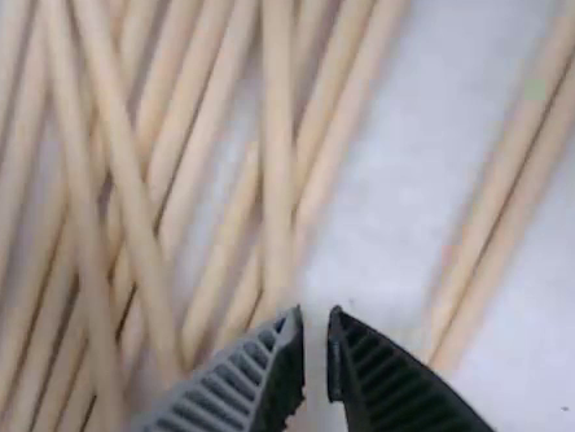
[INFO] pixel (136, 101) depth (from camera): 5 in.
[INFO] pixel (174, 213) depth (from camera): 5 in.
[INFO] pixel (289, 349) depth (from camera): 5 in.
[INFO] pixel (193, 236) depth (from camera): 5 in.
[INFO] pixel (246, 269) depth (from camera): 5 in.
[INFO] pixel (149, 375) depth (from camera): 6 in.
